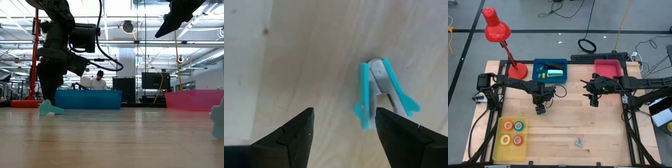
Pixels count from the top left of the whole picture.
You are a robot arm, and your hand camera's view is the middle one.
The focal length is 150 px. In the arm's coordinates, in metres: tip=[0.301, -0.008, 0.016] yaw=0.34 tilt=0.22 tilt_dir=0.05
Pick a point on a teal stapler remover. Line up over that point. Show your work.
Teal stapler remover: at (381, 91)
Spot straight below the gripper: (334, 96)
Offset right in the image ≈ 0.034 m
Offset up in the image ≈ 0.009 m
Image right, in the arm's axes = (cos(yaw), sin(yaw)) = (cos(0.34), sin(0.34)) = (0.943, 0.333)
Image up, in the arm's axes = (-sin(yaw), cos(yaw)) = (-0.333, 0.943)
Move = offset right × image right + offset up × image up = 0.034 × (0.943, 0.333) + 0.009 × (-0.333, 0.943) = (0.029, 0.020) m
Goal = tip + move = (0.301, -0.008) + (0.029, 0.020) = (0.330, 0.012) m
Length of the move = √(0.029² + 0.020²) = 0.035 m
Lined up already (within 0.02 m)? 0.035 ≥ 0.02, so no
